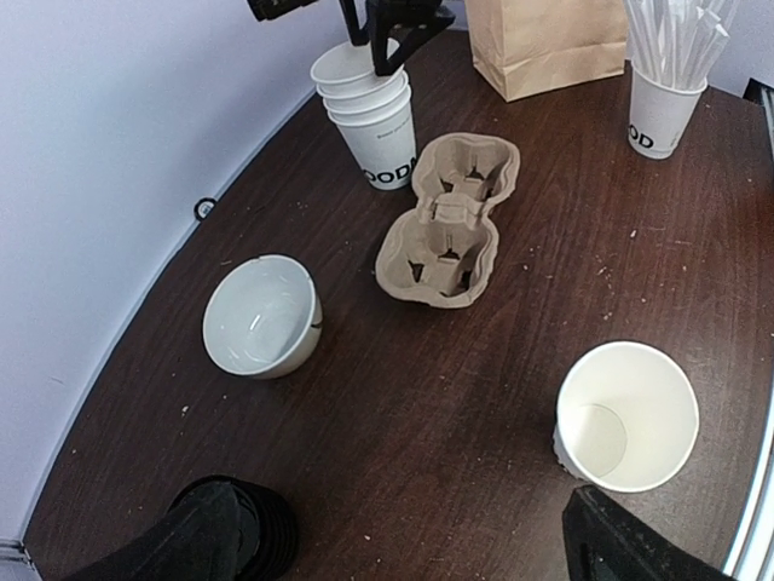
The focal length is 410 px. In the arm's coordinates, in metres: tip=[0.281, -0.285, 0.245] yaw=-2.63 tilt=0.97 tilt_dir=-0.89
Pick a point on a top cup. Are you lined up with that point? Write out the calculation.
Top cup: at (342, 72)
Going straight down, the gripper lands at: (469, 514)
Error right in the picture ≈ -0.073 m
Error up in the picture ≈ 0.356 m
Picture right, in the arm's axes = (cos(yaw), sin(yaw)) = (cos(-2.63), sin(-2.63)) = (-0.872, -0.490)
Picture up, in the arm's axes = (-sin(yaw), cos(yaw)) = (0.490, -0.872)
Move = error right × picture right + error up × picture up = -0.073 × (-0.872, -0.490) + 0.356 × (0.490, -0.872) = (0.238, -0.275) m
Goal = tip + move = (0.281, -0.285) + (0.238, -0.275) = (0.519, -0.560) m
Length of the move = √(0.238² + (-0.275)²) = 0.364 m
Lined up (within 0.02 m)? 0.364 ≥ 0.02, so no
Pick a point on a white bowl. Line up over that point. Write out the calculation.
White bowl: at (261, 327)
Going straight down, the gripper lands at: (469, 514)
Error right in the picture ≈ -0.192 m
Error up in the picture ≈ 0.172 m
Picture right, in the arm's axes = (cos(yaw), sin(yaw)) = (cos(-2.63), sin(-2.63)) = (-0.872, -0.490)
Picture up, in the arm's axes = (-sin(yaw), cos(yaw)) = (0.490, -0.872)
Move = error right × picture right + error up × picture up = -0.192 × (-0.872, -0.490) + 0.172 × (0.490, -0.872) = (0.252, -0.056) m
Goal = tip + move = (0.281, -0.285) + (0.252, -0.056) = (0.533, -0.341) m
Length of the move = √(0.252² + (-0.056)²) = 0.258 m
Lined up already (within 0.02 m)? 0.258 ≥ 0.02, so no
